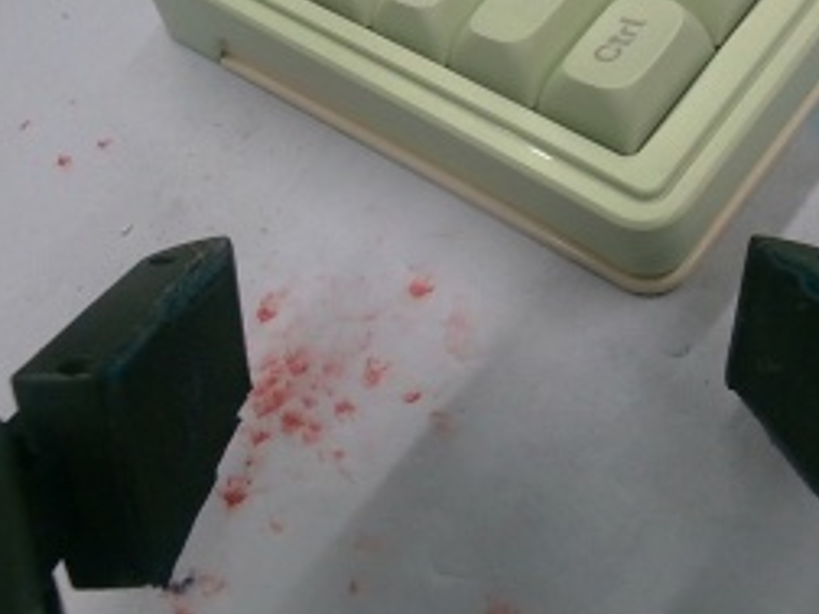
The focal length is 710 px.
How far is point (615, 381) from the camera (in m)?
0.11
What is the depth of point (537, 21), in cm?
10.9
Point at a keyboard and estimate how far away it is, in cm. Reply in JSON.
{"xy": [586, 76], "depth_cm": 10.3}
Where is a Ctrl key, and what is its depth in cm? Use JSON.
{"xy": [635, 60], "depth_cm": 10.2}
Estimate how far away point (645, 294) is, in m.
0.12
